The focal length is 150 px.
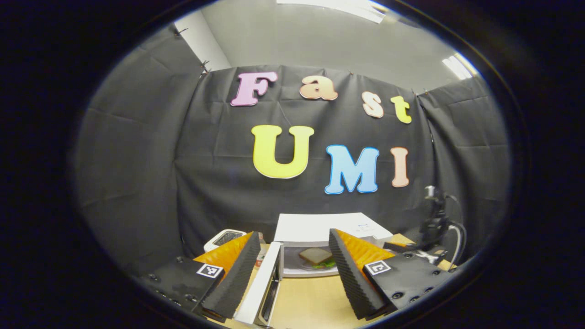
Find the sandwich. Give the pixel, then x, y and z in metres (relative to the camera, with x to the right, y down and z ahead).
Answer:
[315, 257], at (0.106, 0.468, 0.552)

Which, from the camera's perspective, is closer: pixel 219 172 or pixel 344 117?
pixel 219 172

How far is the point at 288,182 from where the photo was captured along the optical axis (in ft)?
2.55

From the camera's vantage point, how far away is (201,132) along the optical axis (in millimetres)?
729

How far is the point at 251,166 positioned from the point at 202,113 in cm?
51.5

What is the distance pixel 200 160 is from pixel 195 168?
59mm

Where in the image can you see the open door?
(260, 288)

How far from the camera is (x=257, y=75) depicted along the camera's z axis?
83.0 centimetres

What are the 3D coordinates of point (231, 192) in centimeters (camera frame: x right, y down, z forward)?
(-33.2, 14.9, 72.9)

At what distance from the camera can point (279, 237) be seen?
43.4 cm

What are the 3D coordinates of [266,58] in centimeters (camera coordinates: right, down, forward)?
(-40.1, -191.3, 162.6)

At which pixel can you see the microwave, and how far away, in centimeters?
(320, 226), 52.9 centimeters

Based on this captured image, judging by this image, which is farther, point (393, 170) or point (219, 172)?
point (393, 170)

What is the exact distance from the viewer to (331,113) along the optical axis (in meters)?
0.84

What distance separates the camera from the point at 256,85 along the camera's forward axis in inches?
32.42

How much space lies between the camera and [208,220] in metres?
0.70

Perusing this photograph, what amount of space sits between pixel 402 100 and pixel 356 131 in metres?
0.70

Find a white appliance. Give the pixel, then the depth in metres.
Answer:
(222, 237), 0.501 metres

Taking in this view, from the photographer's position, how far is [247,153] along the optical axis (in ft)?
2.50

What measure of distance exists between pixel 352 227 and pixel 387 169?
57.8 centimetres

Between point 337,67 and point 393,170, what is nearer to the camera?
point 393,170
